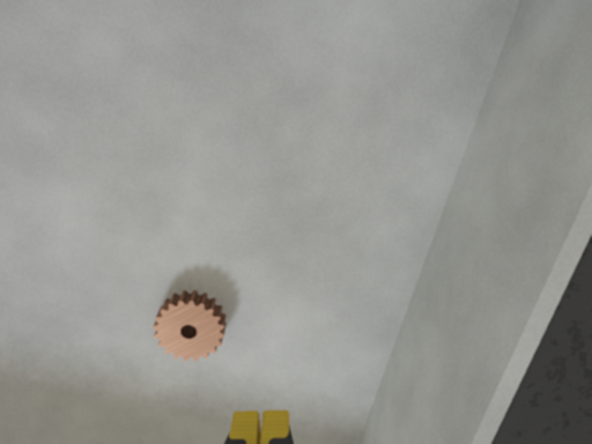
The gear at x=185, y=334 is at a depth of 8.9 inches.
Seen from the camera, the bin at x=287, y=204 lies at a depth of 8.3 inches.
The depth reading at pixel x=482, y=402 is 6.0 inches.
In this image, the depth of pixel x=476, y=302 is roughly 6.6 inches.
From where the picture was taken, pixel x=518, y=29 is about 7.2 inches away.
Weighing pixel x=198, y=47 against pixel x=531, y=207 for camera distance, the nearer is pixel x=531, y=207.
